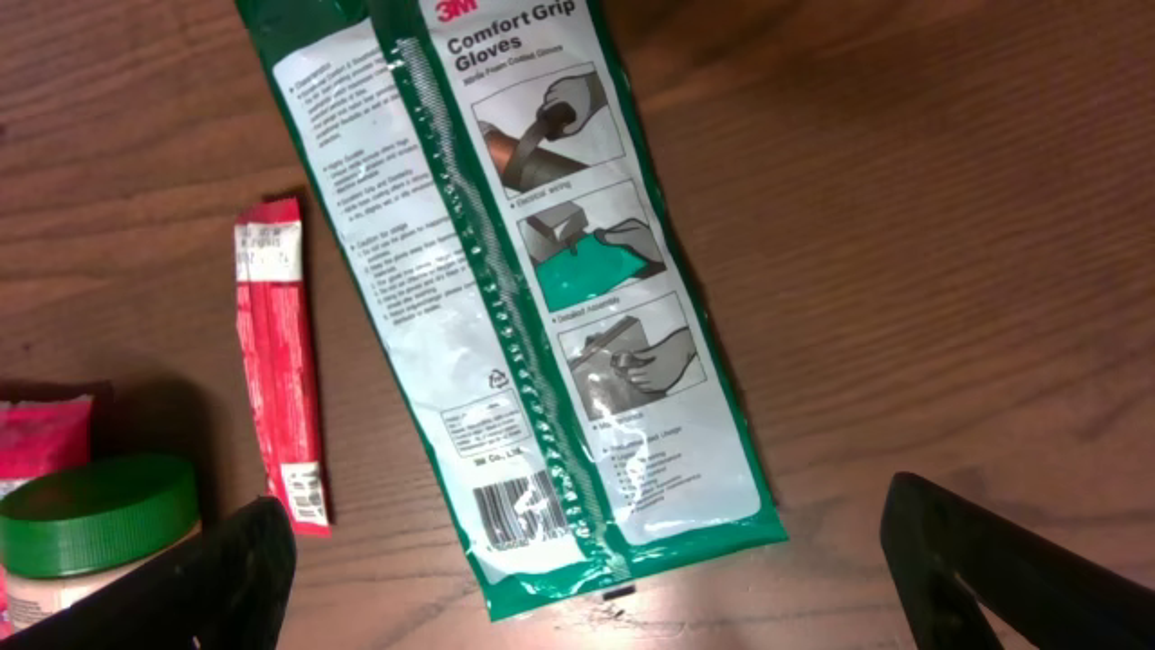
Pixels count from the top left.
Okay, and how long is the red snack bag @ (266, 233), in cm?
15 cm

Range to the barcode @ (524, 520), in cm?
25 cm

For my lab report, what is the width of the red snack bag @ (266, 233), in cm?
3 cm

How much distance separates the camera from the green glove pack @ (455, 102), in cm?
22 cm

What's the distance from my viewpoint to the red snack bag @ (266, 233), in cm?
25 cm

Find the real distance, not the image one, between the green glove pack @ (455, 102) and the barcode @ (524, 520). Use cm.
18 cm

